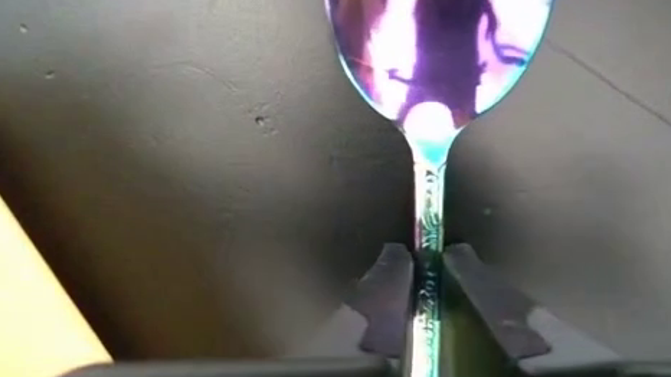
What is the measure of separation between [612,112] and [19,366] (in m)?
0.143

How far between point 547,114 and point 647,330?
55mm

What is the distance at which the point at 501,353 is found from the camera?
0.062m

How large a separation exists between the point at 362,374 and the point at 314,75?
7.3cm

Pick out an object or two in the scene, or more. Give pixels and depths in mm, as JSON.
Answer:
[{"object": "iridescent blue-purple spoon", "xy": [442, 13], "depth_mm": 84}]

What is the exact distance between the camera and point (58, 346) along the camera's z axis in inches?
4.36

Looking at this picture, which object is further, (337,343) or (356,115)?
(356,115)

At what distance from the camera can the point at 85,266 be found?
110mm

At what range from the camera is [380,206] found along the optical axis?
0.101m

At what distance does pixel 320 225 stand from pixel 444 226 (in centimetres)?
2.7

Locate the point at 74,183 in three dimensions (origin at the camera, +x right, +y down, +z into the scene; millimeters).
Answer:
(-56, -1, 106)

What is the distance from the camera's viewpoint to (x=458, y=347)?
0.084 metres

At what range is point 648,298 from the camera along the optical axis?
9.9 cm

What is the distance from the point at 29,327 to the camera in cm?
11.1

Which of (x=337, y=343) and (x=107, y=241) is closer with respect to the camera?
(x=337, y=343)

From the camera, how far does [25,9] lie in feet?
0.329

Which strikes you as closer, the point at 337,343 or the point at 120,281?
the point at 337,343

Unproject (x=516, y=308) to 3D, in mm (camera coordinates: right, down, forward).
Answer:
(29, 19, 73)
